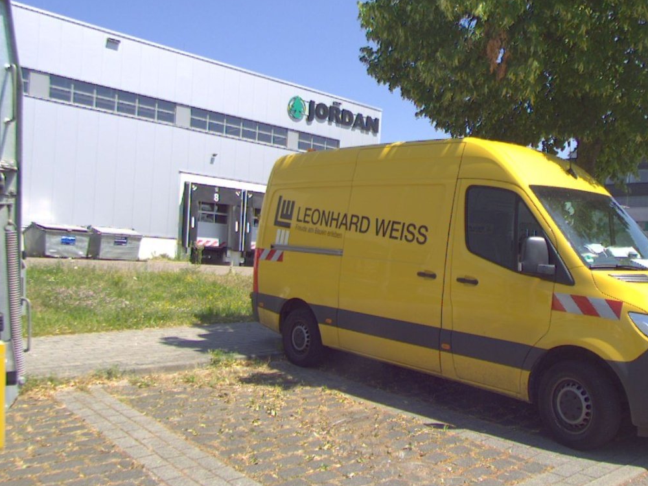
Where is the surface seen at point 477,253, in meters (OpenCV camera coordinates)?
(1.42, 0.09, 5.84)

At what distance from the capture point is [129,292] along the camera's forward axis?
39.1ft

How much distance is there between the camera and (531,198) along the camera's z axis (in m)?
5.49

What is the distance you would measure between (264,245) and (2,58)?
5.21 metres

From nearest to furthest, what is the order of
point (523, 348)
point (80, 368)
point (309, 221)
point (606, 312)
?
point (606, 312), point (523, 348), point (80, 368), point (309, 221)

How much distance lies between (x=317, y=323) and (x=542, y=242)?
323 centimetres

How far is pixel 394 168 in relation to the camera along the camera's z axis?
6.81 meters

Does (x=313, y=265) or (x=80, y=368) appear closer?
(x=80, y=368)

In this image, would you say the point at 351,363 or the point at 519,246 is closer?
the point at 519,246

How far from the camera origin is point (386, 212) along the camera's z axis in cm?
681

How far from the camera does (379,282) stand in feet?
22.2

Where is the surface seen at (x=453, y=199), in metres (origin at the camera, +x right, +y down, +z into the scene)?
(1.24, -0.40, 6.10)

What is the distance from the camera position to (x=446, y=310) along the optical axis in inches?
238

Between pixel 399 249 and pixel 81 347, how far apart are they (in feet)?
13.3

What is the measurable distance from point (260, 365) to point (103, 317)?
3.22 meters

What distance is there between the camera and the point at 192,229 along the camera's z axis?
3555 cm

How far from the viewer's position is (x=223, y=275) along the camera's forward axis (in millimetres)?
15398

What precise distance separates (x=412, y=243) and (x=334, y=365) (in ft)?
6.98

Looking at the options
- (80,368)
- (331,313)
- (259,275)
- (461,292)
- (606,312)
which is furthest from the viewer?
(259,275)

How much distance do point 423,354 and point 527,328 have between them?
4.03ft

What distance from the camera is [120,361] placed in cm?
699

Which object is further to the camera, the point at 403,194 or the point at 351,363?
the point at 351,363

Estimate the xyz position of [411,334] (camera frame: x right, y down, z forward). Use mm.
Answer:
(885, 885, 6424)
